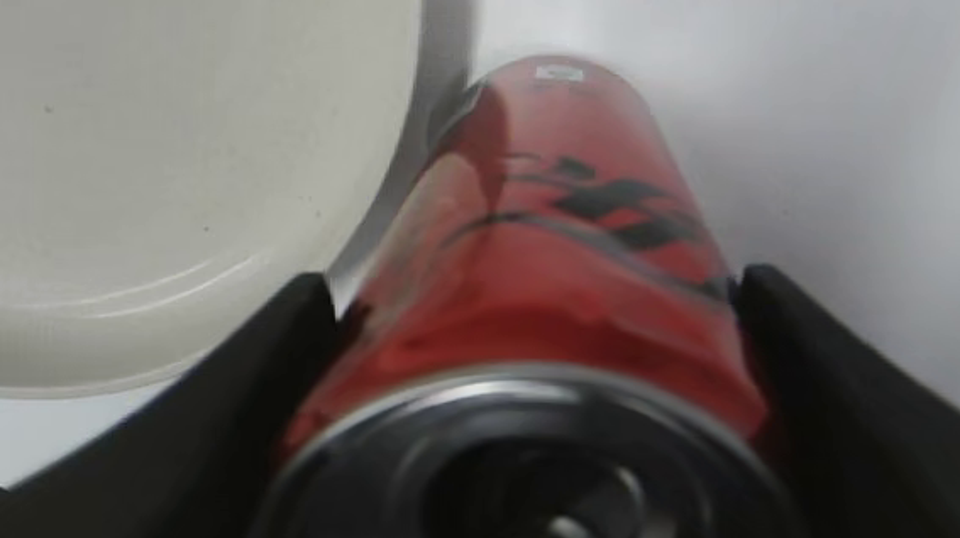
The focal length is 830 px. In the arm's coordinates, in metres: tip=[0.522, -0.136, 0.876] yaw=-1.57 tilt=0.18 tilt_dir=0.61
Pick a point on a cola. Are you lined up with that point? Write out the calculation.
Cola: pixel (559, 254)
Spot straight below the gripper: (537, 339)
Offset right in the picture ~ 0.005 m
Offset up in the picture ~ 0.023 m
Picture right, in the arm's axes = (cos(yaw), sin(yaw)) = (cos(-1.57), sin(-1.57)) = (0.001, -1.000)
Picture up, in the arm's axes = (-sin(yaw), cos(yaw)) = (1.000, 0.001)
Move = offset right * picture right + offset up * picture up = 0.005 * (0.001, -1.000) + 0.023 * (1.000, 0.001) = (0.023, -0.005) m
Goal = tip + move = (0.522, -0.136) + (0.023, -0.005) = (0.545, -0.141) m
Length of the move = sqrt(0.023**2 + (-0.005)**2) = 0.024 m
Lined up (within 0.02 m)? 0.024 >= 0.02, so no
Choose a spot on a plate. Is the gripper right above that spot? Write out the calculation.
Plate: pixel (187, 46)
Spot straight below the gripper: (537, 339)
Offset right in the picture ~ -0.093 m
Offset up in the picture ~ 0.029 m
Picture right, in the arm's axes = (cos(yaw), sin(yaw)) = (cos(-1.57), sin(-1.57)) = (0.001, -1.000)
Picture up, in the arm's axes = (-sin(yaw), cos(yaw)) = (1.000, 0.001)
Move = offset right * picture right + offset up * picture up = -0.093 * (0.001, -1.000) + 0.029 * (1.000, 0.001) = (0.029, 0.093) m
Goal = tip + move = (0.522, -0.136) + (0.029, 0.093) = (0.551, -0.043) m
Length of the move = sqrt(0.029**2 + 0.093**2) = 0.097 m
Lined up (within 0.02 m)? 0.097 >= 0.02, so no
